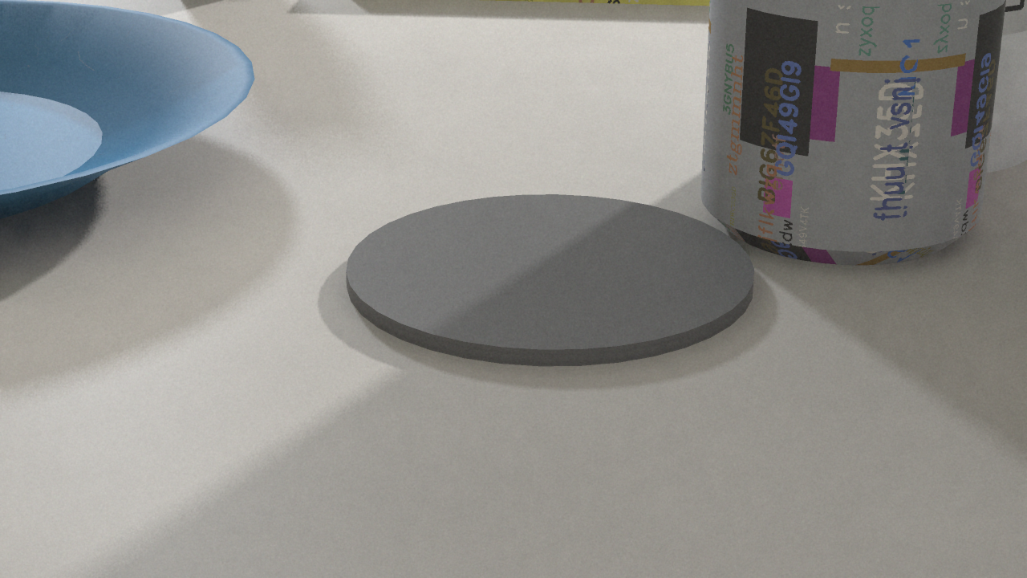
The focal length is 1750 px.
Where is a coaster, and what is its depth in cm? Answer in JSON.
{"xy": [550, 280], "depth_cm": 41.3}
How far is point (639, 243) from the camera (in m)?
0.43
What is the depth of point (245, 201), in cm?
47.3
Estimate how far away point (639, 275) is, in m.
0.42
